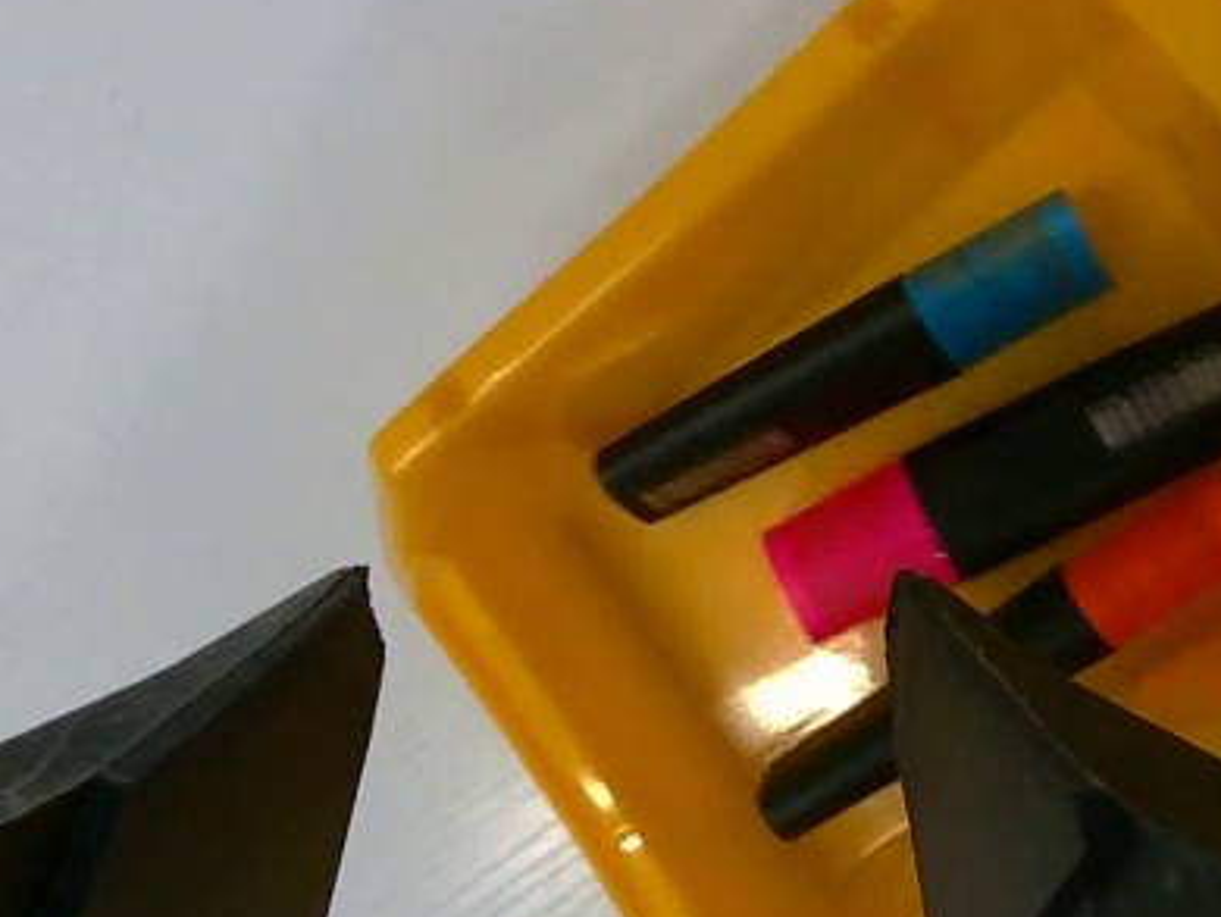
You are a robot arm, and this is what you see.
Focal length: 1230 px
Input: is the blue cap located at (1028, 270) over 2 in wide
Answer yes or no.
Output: No
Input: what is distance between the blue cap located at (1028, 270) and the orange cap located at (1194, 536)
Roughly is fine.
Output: Straight line: 5 cm.
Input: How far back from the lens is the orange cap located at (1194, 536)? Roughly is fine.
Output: 21 cm.
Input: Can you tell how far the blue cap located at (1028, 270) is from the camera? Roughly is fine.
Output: Around 21 cm.
